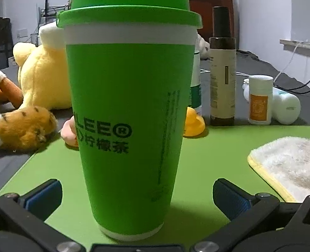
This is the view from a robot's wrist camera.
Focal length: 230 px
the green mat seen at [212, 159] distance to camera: 0.281 meters
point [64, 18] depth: 0.103 meters
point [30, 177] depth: 0.226 meters
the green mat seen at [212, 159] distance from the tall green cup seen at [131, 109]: 0.191 meters
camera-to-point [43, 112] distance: 0.310 meters
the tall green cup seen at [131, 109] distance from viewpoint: 0.116 meters
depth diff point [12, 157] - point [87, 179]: 0.112 meters
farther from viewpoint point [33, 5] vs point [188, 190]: point [33, 5]
